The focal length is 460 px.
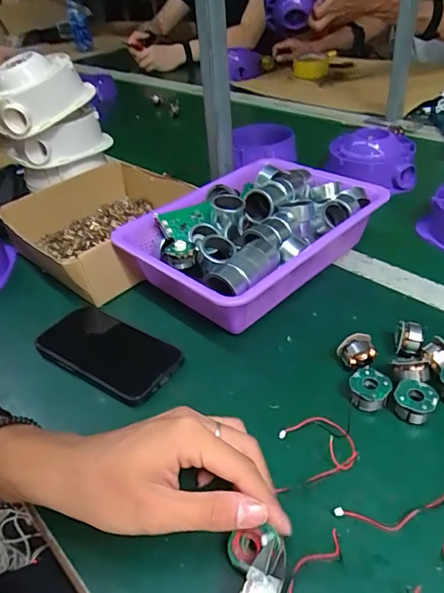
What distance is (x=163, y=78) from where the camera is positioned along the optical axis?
1.179 meters

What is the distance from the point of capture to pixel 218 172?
0.612 meters

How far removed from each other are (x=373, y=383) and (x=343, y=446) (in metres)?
0.060

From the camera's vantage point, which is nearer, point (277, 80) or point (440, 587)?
point (440, 587)

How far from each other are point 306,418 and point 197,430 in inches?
4.98

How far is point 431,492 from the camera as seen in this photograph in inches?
12.62

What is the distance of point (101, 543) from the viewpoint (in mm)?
314

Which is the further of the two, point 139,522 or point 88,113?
point 88,113

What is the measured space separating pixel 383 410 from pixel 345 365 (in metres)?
0.053

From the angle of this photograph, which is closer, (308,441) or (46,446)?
(46,446)

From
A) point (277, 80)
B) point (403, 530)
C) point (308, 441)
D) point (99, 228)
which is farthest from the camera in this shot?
point (277, 80)

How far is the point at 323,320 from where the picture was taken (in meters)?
0.473

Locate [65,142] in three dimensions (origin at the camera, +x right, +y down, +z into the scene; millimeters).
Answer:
(-206, -204, 605)

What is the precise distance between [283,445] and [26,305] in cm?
34.3

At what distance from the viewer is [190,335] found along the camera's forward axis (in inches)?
18.50

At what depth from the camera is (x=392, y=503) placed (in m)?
0.317

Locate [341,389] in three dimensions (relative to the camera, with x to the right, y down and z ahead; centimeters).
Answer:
(10.3, 8.0, 39.7)

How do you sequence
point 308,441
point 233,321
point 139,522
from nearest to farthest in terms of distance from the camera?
point 139,522 < point 308,441 < point 233,321

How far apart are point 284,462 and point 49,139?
49.0cm

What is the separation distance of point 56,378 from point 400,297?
37.9 centimetres

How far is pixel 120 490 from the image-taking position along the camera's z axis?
268 mm

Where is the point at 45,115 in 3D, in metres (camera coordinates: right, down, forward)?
(-0.216, -0.221, 0.562)

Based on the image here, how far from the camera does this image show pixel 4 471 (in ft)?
0.961
